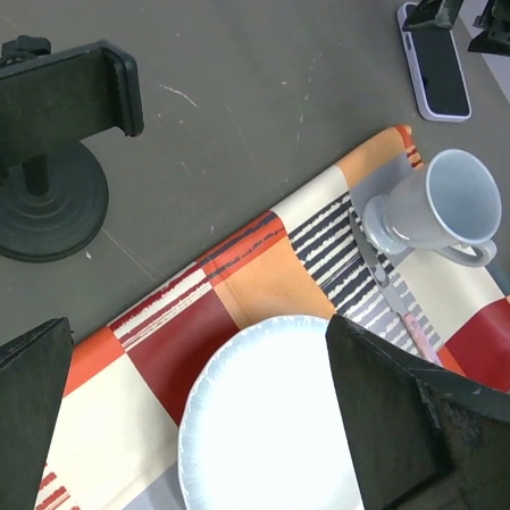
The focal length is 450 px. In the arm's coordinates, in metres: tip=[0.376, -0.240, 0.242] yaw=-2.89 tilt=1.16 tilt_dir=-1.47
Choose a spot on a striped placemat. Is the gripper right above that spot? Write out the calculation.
Striped placemat: pixel (167, 328)
Spot straight below the gripper: (111, 364)
Offset right in the picture ≈ 0.044 m
Offset up in the picture ≈ 0.029 m
Picture right, in the arm's axes = (cos(yaw), sin(yaw)) = (cos(-2.89), sin(-2.89)) = (-0.969, -0.249)
Picture up, in the arm's axes = (-sin(yaw), cos(yaw)) = (0.249, -0.969)
Move = offset right * picture right + offset up * picture up = 0.044 * (-0.969, -0.249) + 0.029 * (0.249, -0.969) = (-0.035, -0.039) m
Target = tip + move = (0.376, -0.240) + (-0.035, -0.039) = (0.341, -0.279) m
Distance to move = sqrt((-0.035)^2 + (-0.039)^2) = 0.052 m
Lined up (within 0.02 m)? 0.052 >= 0.02, so no
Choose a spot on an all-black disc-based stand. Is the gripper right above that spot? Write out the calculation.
All-black disc-based stand: pixel (42, 148)
Spot straight below the gripper: (111, 364)
Offset right in the picture ≈ -0.056 m
Offset up in the picture ≈ 0.078 m
Picture right, in the arm's axes = (cos(yaw), sin(yaw)) = (cos(-2.89), sin(-2.89)) = (-0.969, -0.249)
Picture up, in the arm's axes = (-sin(yaw), cos(yaw)) = (0.249, -0.969)
Move = offset right * picture right + offset up * picture up = -0.056 * (-0.969, -0.249) + 0.078 * (0.249, -0.969) = (0.074, -0.062) m
Target = tip + move = (0.376, -0.240) + (0.074, -0.062) = (0.450, -0.302) m
Distance to move = sqrt(0.074^2 + (-0.062)^2) = 0.097 m
Lined up (within 0.02 m)? 0.097 >= 0.02, so no
